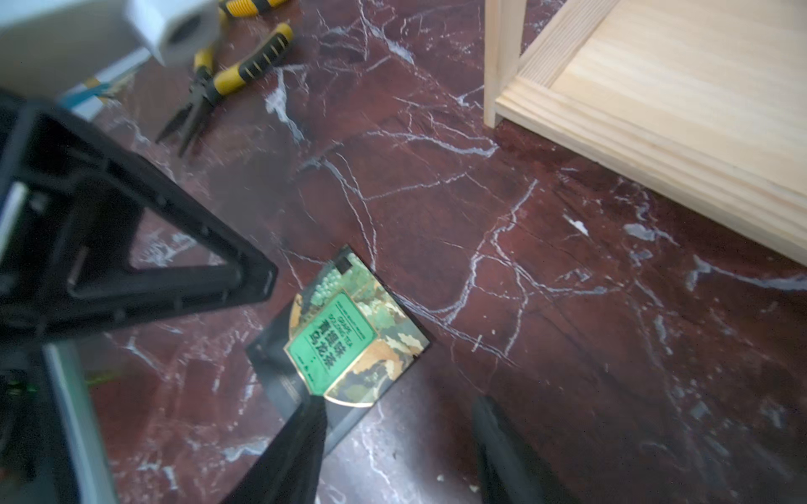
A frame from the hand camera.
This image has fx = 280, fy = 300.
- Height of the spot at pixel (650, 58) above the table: 22 millimeters
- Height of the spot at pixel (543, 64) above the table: 24 millimeters
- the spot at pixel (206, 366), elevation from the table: 0 millimeters
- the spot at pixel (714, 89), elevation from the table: 22 millimeters
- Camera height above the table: 161 millimeters
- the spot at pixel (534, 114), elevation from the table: 24 millimeters
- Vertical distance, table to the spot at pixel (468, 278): 0 millimeters
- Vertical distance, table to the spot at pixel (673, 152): 25 millimeters
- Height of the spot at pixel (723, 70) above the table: 22 millimeters
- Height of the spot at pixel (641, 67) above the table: 22 millimeters
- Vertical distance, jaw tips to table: 58 millimeters
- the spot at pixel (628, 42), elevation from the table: 22 millimeters
